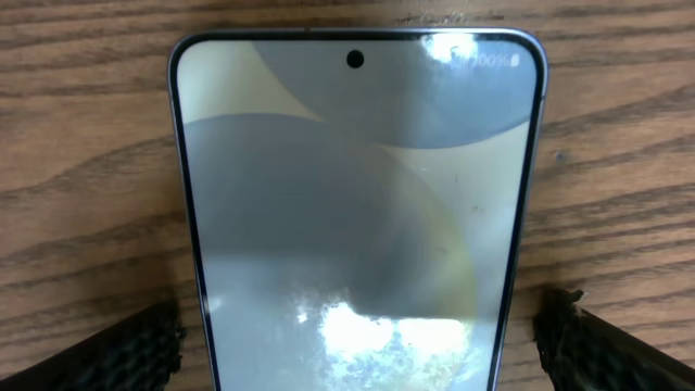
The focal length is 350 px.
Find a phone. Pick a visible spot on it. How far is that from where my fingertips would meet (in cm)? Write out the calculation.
Where the fingertips would meet: pixel (345, 321), depth ≈ 9.5 cm
Phone: pixel (358, 130), depth ≈ 7.4 cm
Forward = object depth − fingertip depth = 7.4 − 9.5 = -2.1 cm
Right of the fingertips ≈ 0.3 cm
Down from the fingertips ≈ -4.7 cm
Straight-line distance = √(forward² + right² + down²) = √((-2.1)² + 0.3² + (-4.7)²) = 5.2 cm
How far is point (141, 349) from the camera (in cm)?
7.7
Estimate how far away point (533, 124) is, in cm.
7.2
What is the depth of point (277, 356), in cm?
9.0
